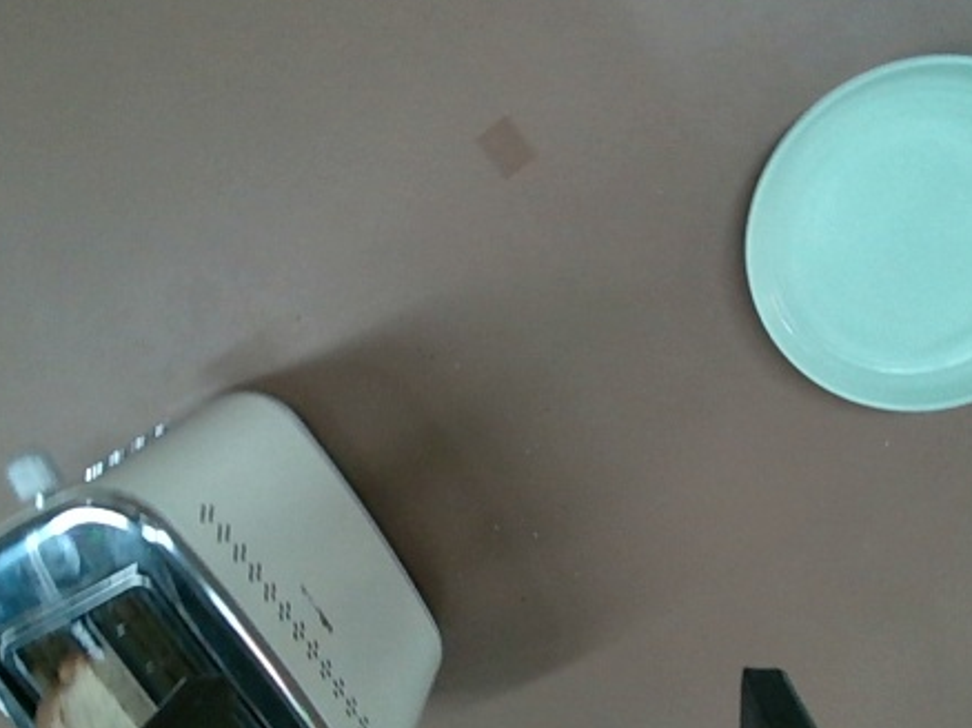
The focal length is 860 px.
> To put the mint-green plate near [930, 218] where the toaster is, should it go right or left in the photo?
Left.
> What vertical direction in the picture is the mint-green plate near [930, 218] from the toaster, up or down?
Up.
